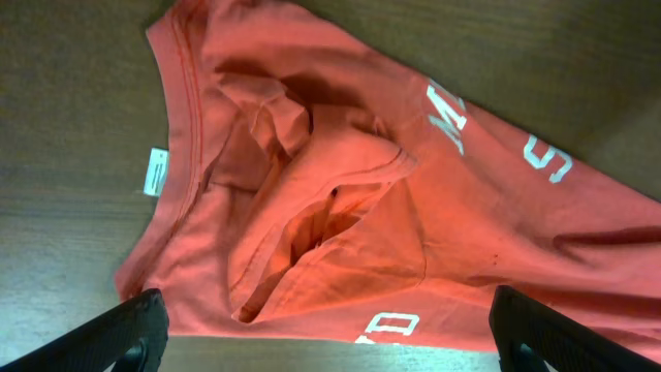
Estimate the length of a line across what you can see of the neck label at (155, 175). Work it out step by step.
True size ≈ 3.4 cm
Edge pixels: (152, 195), (161, 148)
Size in pixels = √((161 - 152)² + (195 - 148)²) = 48 px
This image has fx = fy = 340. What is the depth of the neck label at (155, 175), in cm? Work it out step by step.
Depth = focal length · true size / size in pixels = 340 · 3.4 / 48 = 24.1 cm
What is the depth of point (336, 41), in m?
0.220
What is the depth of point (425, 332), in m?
0.297
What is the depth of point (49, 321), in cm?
24.6
